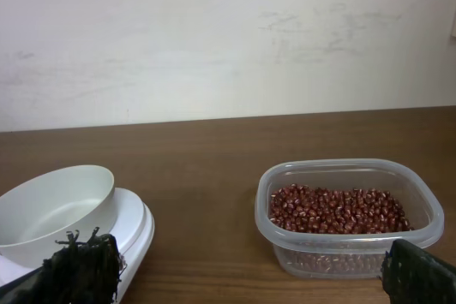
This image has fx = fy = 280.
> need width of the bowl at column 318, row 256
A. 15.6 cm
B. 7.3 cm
A
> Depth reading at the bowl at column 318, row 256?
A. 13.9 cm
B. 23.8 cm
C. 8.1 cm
B
